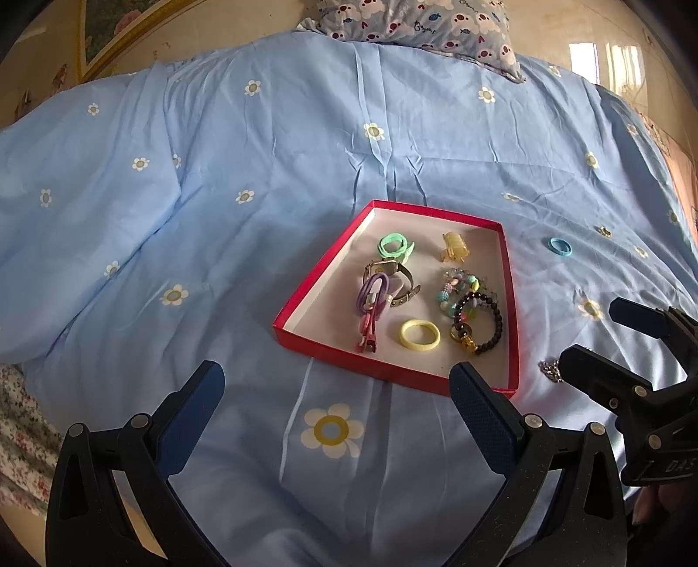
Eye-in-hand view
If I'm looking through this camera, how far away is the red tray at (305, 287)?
27.5 centimetres or so.
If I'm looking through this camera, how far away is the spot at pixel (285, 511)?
14.8 centimetres or so.
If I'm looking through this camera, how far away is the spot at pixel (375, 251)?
35.3 centimetres or so.
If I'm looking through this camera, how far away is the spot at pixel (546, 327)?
21.8 centimetres or so.
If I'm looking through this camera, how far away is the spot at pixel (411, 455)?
15.8 centimetres or so.
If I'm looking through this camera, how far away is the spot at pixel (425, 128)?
51.2 centimetres or so.
